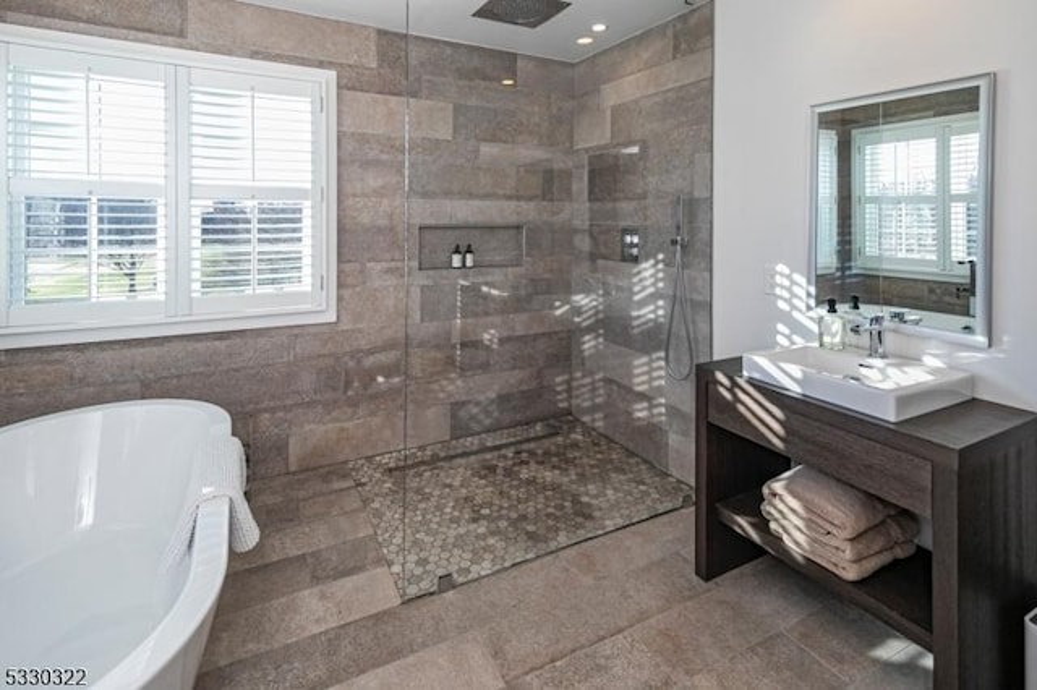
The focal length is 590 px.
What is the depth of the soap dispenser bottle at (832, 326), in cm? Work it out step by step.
Endpoints: (831, 297), (831, 349)
Physical span ~ 20.8 cm
Span in the image = 349 - 297 = 52 px
Distance = focal length * physical span / span in the image = 590 * 20.8 / 52 = 236.0 cm
